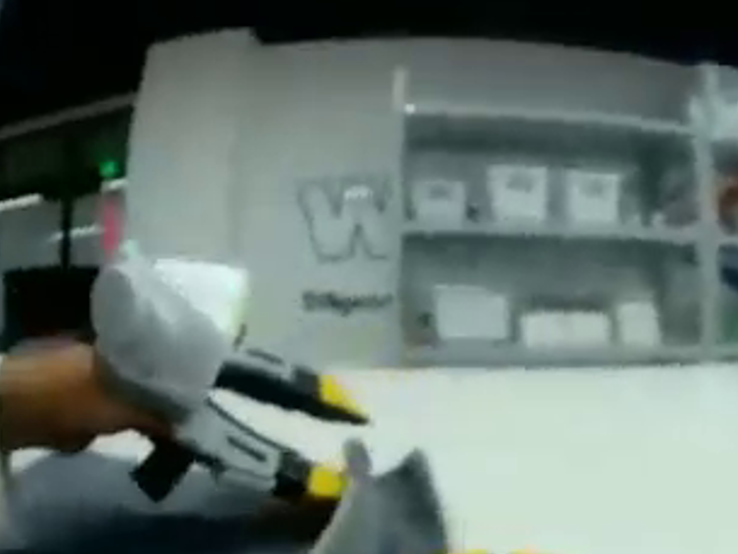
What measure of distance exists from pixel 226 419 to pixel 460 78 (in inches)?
117.87

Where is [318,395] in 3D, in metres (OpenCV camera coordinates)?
(-0.035, 0.077, 0.332)

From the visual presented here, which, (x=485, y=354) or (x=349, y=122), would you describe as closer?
(x=485, y=354)

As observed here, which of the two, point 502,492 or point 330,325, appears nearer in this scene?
point 502,492

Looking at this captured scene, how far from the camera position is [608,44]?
9.463 feet

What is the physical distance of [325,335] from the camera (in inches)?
112.92

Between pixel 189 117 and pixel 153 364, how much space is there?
2933 millimetres

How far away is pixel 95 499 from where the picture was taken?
0.34 meters

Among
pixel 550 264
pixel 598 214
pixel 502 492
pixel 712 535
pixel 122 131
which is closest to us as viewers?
pixel 712 535

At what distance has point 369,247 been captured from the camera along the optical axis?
287.9 cm

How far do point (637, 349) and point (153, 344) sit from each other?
96.05 inches

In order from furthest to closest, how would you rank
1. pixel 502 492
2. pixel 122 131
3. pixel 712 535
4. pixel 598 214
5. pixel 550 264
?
pixel 122 131, pixel 550 264, pixel 598 214, pixel 502 492, pixel 712 535

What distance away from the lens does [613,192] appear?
2.12 meters

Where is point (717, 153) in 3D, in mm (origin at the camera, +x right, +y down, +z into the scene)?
(1850, -728, 2288)

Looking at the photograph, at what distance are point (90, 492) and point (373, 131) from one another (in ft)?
9.11

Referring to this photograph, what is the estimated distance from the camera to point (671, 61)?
2.82 meters

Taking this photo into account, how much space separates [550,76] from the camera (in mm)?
2858

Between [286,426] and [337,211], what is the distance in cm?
235.7

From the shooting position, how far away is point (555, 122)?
223.7 cm

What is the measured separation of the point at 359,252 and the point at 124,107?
2279 millimetres

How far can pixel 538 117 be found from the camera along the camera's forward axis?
7.284ft

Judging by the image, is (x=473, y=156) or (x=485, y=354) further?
(x=473, y=156)

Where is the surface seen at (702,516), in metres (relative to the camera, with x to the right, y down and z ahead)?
(0.224, 0.165, 0.271)
